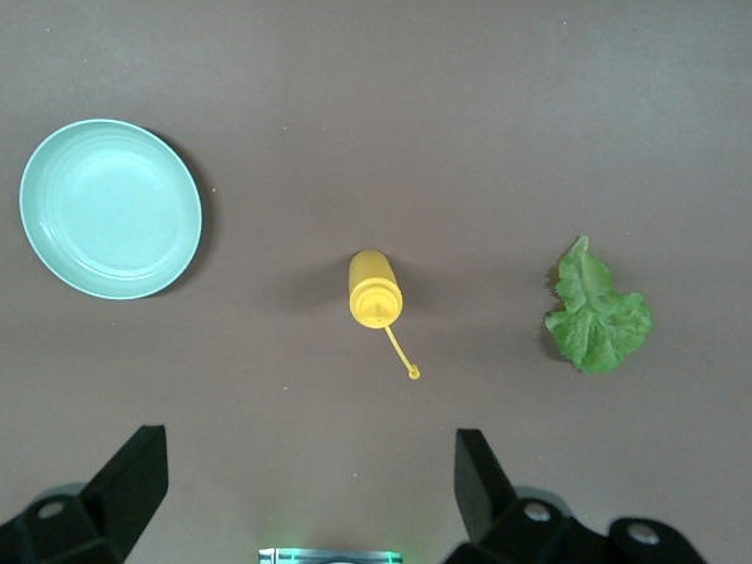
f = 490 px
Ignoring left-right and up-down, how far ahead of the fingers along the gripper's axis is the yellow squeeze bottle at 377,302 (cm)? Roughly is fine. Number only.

27

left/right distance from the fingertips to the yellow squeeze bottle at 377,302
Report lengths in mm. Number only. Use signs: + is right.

+39

